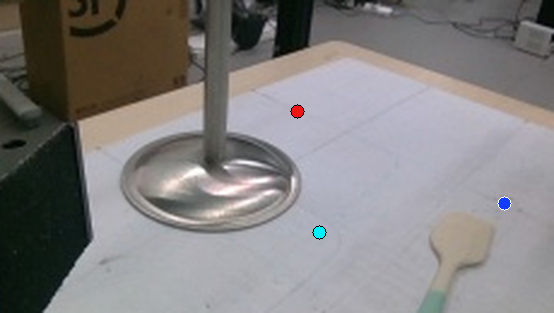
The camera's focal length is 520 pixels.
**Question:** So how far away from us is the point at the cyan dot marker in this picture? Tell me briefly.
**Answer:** Looks like 403 mm.

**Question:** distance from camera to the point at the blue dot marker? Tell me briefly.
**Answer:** Its depth is about 462 mm.

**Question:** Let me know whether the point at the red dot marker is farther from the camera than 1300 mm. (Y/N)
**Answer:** N

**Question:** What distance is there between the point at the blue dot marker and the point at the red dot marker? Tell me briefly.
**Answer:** Looks like 236 mm.

